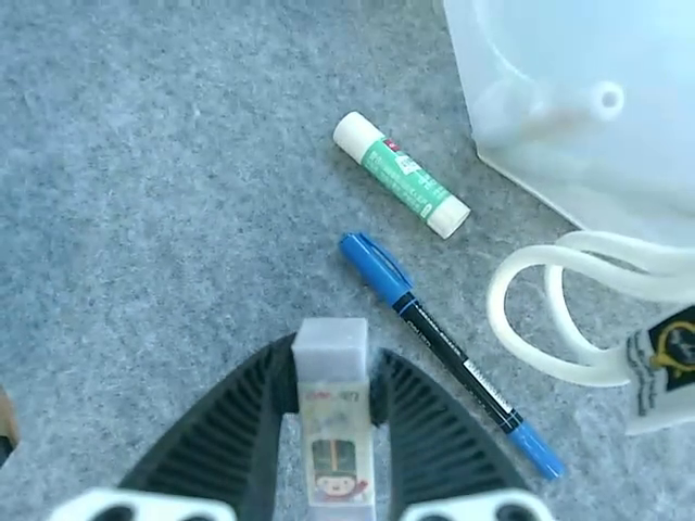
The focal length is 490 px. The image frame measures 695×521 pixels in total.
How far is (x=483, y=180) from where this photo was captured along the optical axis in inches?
10.73

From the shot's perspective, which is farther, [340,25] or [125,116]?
[340,25]

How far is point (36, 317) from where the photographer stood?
0.208 metres

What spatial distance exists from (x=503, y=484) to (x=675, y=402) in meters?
0.053

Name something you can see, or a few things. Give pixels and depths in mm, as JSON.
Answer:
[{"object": "eraser", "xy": [331, 429], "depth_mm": 118}, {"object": "blue pen", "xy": [436, 335], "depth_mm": 221}]

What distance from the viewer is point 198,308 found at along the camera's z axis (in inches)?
8.65

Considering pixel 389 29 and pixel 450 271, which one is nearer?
pixel 450 271

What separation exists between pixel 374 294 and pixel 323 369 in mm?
123

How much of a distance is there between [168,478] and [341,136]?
0.668 feet

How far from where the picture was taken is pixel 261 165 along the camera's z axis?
0.255 m

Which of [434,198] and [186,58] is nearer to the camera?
[434,198]

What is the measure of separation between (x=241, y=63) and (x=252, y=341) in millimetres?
164

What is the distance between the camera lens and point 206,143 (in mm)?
256

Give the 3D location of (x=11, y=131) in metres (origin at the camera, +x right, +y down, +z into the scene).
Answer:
(-0.173, -0.064, 0.243)

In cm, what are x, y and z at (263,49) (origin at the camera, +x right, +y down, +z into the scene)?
(-5.7, -12.4, 28.9)

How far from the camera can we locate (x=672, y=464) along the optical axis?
220 millimetres

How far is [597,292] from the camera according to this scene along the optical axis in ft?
0.832

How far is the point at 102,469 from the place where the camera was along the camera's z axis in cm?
18.8
